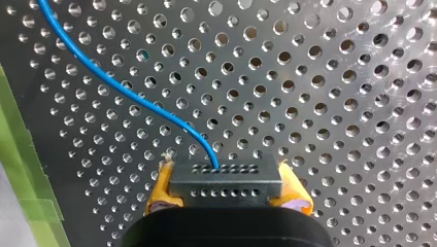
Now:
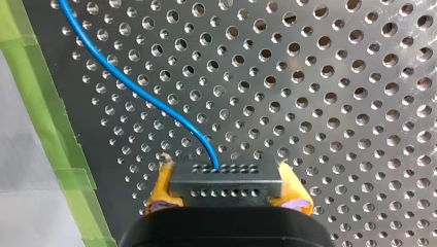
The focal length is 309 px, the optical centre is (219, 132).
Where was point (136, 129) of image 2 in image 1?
[104, 161]
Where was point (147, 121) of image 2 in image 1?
[116, 154]
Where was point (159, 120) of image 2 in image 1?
[128, 154]
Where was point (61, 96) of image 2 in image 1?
[28, 127]
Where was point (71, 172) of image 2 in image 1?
[37, 203]
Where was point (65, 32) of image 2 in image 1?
[33, 65]
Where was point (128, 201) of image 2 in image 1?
[96, 233]
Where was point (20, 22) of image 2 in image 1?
out of view
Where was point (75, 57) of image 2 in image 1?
[43, 89]
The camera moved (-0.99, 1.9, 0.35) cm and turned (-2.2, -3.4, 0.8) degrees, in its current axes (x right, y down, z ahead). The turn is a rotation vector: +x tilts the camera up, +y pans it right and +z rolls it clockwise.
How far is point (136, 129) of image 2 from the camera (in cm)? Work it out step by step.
In image 1: (104, 161)
Lens distortion: small
With the camera's turn undone = (104, 161) rotated by (2.2, 3.4, -0.8) degrees = (125, 150)
Parallax in y = 150 - 129 = 21 px
Pixels from centre = 150 - 132 = 18 px
Depth = (focal length · move down - pixels from centre · move ahead) / parallax = (309 · 1.9 - 18 · 0.35) / 21 = (587.1 - 6.3) / 21 = 580.8 / 21 = 27.7 cm
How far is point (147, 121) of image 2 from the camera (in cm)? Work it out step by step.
In image 1: (116, 154)
Lens distortion: small
With the camera's turn undone = (116, 154) rotated by (2.2, 3.4, -0.8) degrees = (136, 143)
Parallax in y = 143 - 121 = 22 px
Pixels from centre = 143 - 132 = 11 px
Depth = (focal length · move down - pixels from centre · move ahead) / parallax = (309 · 1.9 - 11 · 0.35) / 22 = (587.1 - 3.85) / 22 = 583.25 / 22 = 26.5 cm
